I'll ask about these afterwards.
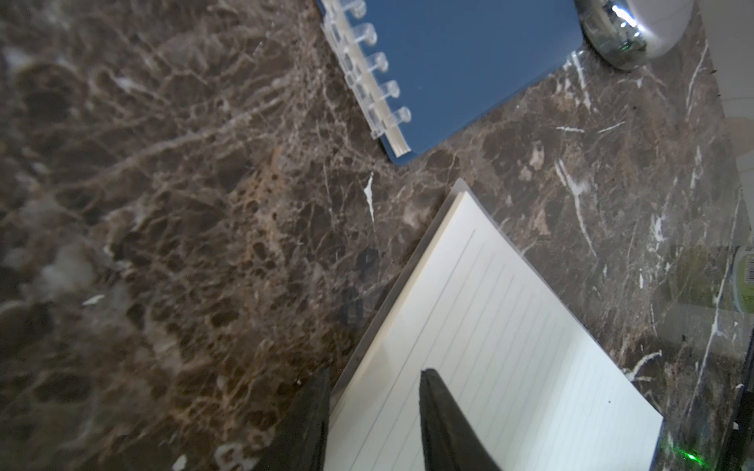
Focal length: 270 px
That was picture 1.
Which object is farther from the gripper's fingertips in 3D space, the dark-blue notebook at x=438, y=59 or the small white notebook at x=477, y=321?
The dark-blue notebook
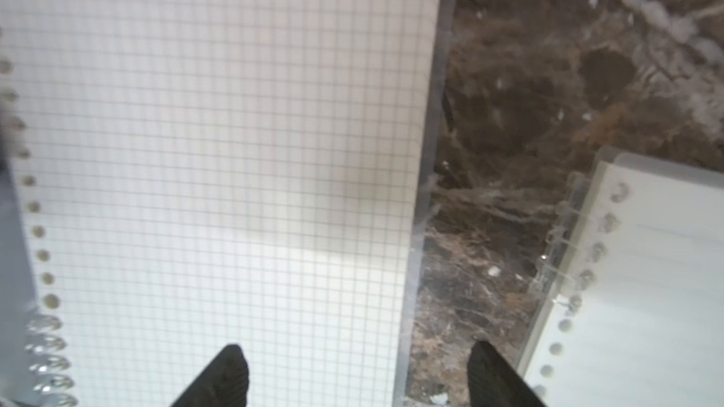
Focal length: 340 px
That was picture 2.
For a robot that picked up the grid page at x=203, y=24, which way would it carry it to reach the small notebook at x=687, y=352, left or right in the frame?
Right
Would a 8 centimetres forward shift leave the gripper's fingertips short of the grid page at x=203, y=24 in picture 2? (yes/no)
No
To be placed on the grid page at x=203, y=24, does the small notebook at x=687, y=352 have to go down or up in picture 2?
Up
